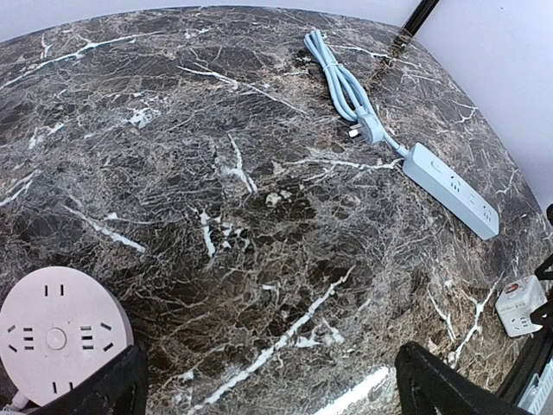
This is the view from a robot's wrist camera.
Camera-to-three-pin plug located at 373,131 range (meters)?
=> 0.324
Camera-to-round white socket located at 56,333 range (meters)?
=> 0.147
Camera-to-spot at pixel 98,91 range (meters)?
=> 0.275
